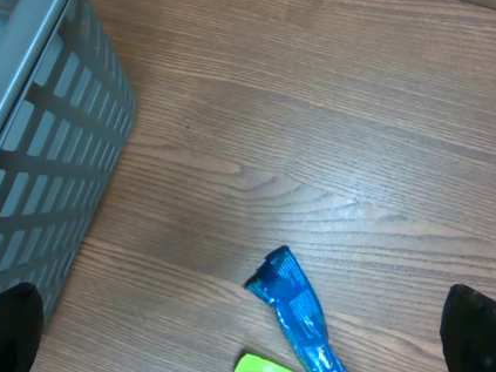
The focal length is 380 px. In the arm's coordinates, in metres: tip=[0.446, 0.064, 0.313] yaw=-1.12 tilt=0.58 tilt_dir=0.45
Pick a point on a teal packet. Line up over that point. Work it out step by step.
Teal packet: at (279, 285)
Going straight down, the gripper lands at: (234, 237)
Offset right in the picture: about 0.046 m
Offset up in the picture: about -0.045 m
Picture right, in the arm's axes = (cos(yaw), sin(yaw)) = (cos(-1.12), sin(-1.12)) = (0.436, -0.900)
Picture up, in the arm's axes = (-sin(yaw), cos(yaw)) = (0.900, 0.436)
Move = offset right * picture right + offset up * picture up = 0.046 * (0.436, -0.900) + (-0.045) * (0.900, 0.436) = (-0.020, -0.061) m
Goal = tip + move = (0.446, 0.064) + (-0.020, -0.061) = (0.426, 0.003) m
Distance to move = sqrt((-0.020)^2 + (-0.061)^2) = 0.064 m
Lined up already (within 0.02 m)? 0.064 >= 0.02, so no
